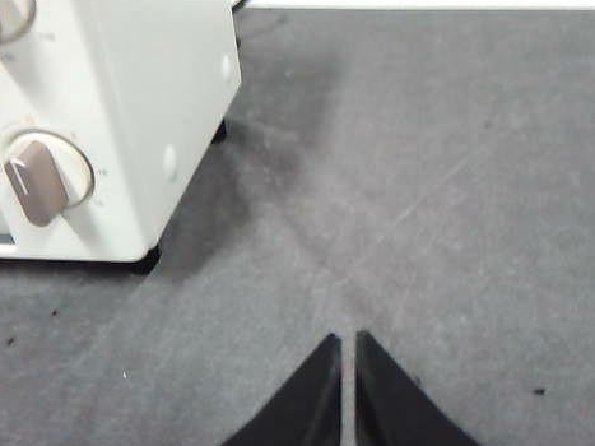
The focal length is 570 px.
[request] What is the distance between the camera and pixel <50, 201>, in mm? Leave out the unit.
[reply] 249
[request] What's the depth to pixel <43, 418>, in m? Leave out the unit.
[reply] 0.248
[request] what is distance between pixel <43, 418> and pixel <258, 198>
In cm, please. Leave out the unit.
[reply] 17.2
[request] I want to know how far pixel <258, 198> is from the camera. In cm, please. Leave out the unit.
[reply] 36.8
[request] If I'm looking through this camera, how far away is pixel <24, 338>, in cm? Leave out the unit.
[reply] 28.6
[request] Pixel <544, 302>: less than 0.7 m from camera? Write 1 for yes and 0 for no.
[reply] 1
